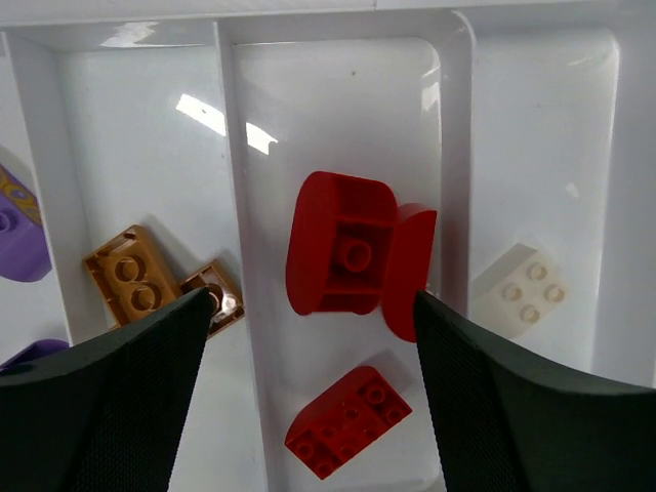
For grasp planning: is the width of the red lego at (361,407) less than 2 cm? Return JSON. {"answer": false}
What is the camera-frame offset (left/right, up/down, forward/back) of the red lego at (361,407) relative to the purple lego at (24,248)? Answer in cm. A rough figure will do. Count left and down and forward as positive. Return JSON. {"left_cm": -16, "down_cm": 8, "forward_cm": 3}
